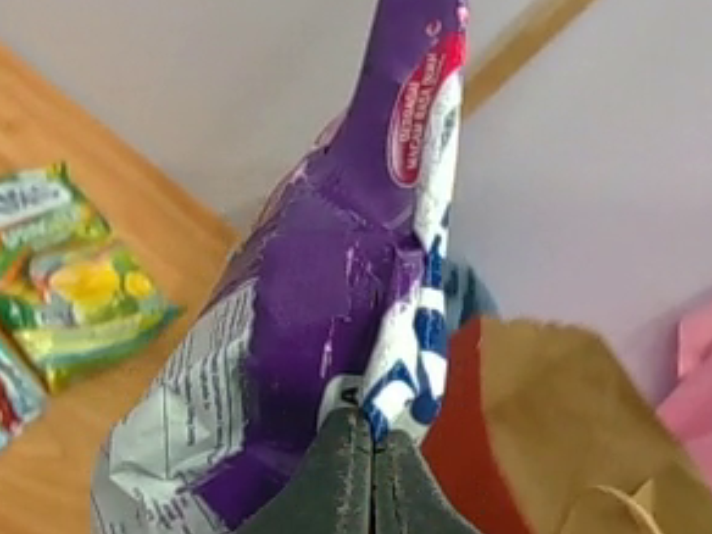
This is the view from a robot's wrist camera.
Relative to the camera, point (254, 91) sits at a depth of 0.78 meters.
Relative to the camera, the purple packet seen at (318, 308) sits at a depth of 0.15 meters.
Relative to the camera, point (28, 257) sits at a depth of 0.61 meters.
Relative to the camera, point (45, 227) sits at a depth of 0.64 meters.
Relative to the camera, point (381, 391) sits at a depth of 0.14 meters.
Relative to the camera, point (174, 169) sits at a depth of 0.83 meters.
